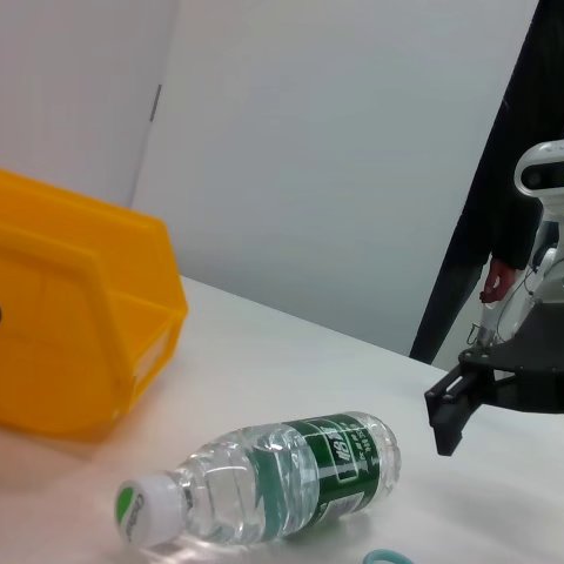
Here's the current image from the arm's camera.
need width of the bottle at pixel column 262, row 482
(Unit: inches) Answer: 2.3 in
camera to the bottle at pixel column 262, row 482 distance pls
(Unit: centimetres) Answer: 36.4 cm
